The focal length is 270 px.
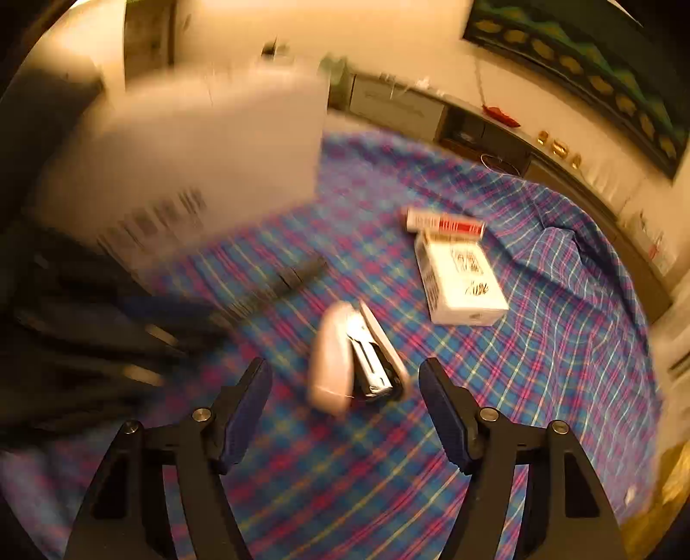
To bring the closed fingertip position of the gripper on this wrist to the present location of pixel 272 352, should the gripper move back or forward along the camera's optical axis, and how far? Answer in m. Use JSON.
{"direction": "forward", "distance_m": 0.020}

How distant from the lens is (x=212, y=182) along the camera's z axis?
0.146 metres

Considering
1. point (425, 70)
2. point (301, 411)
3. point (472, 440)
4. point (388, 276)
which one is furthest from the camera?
point (425, 70)

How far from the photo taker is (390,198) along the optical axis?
0.263 metres

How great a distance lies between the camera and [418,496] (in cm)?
10.6

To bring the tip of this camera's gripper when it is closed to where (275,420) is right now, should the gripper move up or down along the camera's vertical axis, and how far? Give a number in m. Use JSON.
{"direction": "down", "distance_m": 0.032}

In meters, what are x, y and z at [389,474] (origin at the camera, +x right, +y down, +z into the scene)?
(0.023, 0.096, 0.115)

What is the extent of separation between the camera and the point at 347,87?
1.553 meters

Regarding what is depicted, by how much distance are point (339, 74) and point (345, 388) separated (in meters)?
2.083

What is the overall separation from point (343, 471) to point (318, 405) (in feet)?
0.135

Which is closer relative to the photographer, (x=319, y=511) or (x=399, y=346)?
(x=319, y=511)

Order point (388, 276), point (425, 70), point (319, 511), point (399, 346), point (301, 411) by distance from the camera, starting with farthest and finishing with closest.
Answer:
point (425, 70) → point (388, 276) → point (399, 346) → point (301, 411) → point (319, 511)

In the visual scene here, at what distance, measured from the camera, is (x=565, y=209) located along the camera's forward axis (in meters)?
0.255

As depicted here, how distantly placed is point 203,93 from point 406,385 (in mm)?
191

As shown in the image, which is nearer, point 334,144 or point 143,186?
point 143,186

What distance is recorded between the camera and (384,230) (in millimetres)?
229

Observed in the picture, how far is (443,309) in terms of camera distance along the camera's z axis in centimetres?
16.3

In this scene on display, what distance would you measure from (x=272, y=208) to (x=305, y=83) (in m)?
0.104

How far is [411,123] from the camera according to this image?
120.0cm

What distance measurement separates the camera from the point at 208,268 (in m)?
0.179

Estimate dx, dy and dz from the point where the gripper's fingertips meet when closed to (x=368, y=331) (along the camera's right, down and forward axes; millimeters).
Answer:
(11, -16, 7)

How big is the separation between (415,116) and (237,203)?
1386mm

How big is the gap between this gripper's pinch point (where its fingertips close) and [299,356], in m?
0.035

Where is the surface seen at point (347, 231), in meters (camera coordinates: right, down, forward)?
(0.002, -0.051, 0.222)

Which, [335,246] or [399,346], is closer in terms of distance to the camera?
[399,346]

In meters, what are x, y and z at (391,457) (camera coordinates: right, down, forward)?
(0.025, 0.089, 0.121)

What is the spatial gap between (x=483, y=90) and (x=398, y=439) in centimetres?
172.4
